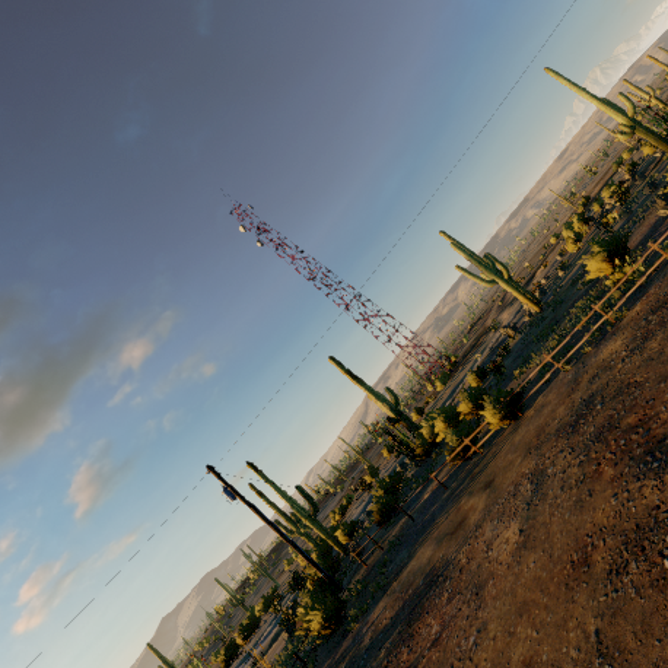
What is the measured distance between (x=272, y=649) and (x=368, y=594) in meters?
18.0

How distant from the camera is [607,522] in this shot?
23.5ft

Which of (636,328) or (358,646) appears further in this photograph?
(358,646)

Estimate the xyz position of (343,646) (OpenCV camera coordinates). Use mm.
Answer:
(505, 10833, 17375)

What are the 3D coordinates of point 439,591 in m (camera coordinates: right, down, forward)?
(2.85, 6.63, 12.51)

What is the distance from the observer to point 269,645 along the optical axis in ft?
121

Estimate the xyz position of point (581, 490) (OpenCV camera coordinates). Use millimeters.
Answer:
(4712, 2933, 8621)

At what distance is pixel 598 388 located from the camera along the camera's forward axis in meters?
11.7

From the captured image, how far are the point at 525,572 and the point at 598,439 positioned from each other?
9.97 ft

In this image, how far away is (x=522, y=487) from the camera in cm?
1170

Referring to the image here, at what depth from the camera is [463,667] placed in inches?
336

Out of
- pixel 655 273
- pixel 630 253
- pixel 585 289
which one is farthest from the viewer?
pixel 585 289

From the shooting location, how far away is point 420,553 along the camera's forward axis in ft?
55.1

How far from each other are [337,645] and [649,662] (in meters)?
15.9

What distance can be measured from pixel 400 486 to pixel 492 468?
15.8 meters

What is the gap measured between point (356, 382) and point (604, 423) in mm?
23238

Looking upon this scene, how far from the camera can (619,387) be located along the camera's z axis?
1033 cm

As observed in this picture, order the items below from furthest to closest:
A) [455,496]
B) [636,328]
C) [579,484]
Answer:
[455,496] → [636,328] → [579,484]

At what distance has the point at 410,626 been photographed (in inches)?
499

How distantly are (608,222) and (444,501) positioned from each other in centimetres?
2667

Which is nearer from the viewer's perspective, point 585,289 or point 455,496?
point 455,496

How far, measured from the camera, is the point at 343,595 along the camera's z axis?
2387 centimetres

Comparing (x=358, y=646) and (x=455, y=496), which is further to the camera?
(x=455, y=496)
